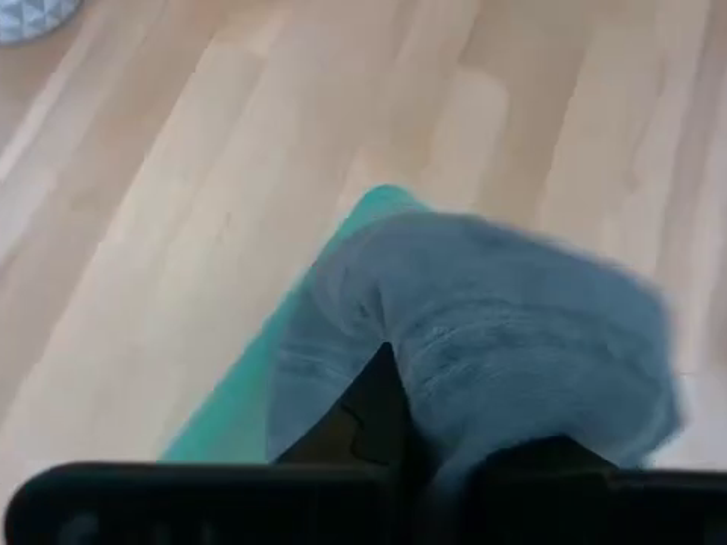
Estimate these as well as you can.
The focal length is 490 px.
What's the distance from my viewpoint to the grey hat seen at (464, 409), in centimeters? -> The camera is 7.1cm from the grey hat seen at (464, 409).
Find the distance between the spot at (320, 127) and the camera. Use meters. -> 0.370m from the camera.
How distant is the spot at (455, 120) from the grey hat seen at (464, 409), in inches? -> I'd say 13.8in.
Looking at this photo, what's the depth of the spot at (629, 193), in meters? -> About 0.397m from the camera.
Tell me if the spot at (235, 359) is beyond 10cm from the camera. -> Yes
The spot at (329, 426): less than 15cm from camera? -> Yes
